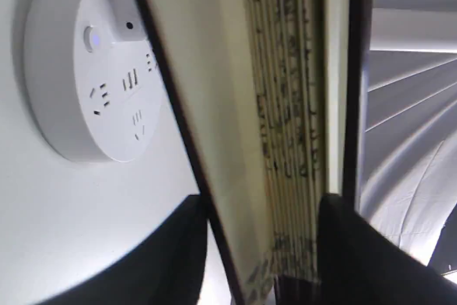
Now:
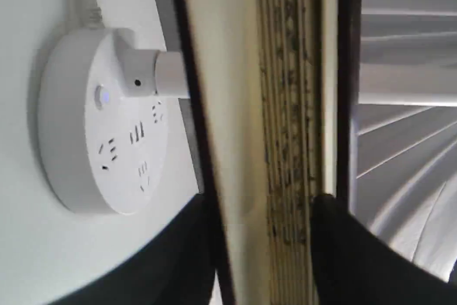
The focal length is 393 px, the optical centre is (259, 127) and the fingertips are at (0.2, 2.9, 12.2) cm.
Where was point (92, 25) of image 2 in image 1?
out of view
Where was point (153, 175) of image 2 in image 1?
[148, 124]
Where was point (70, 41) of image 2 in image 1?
out of view
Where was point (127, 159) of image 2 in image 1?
[120, 106]
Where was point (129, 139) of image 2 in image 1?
[121, 86]
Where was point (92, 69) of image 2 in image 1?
[81, 6]
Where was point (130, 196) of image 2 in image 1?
[125, 144]
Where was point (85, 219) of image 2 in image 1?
[80, 166]
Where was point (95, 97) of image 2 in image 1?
[84, 38]
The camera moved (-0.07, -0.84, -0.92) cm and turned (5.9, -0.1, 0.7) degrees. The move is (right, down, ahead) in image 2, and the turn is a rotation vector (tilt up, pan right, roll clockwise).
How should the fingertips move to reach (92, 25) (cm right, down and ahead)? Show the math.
Match in image 1: out of view, so can't triangulate
Depth ≈ 28.8 cm
Right of the camera ≈ -12.1 cm
Down from the camera ≈ -7.4 cm
From the fingertips = (right, down, depth) - fingertips = (-12.1, -7.4, 28.8) - (0.2, 2.9, 12.2) = (-12.3, -10.3, 16.6) cm
Between the fingers? no
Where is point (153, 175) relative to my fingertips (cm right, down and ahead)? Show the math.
Match in image 1: (148, 124)
Lens distortion: small
With the camera's turn undone = (148, 124) rotated by (-5.9, 0.1, -0.7) degrees = (148, 166)
Shift in y = 166 - 175 = -9 px, too small to triangulate
Depth ≈ 34.6 cm
Right of the camera = (x - centre x) * depth / focal length = (153 - 259) * 34.6 / 393 = -9.3 cm
Down from the camera = (y - centre y) * depth / focal length = (175 - 127) * 34.6 / 393 = 4.2 cm
From the fingertips = (right, down, depth) - fingertips = (-9.3, 4.2, 34.6) - (0.2, 2.9, 12.2) = (-9.5, 1.3, 22.4) cm
Between the fingers? no
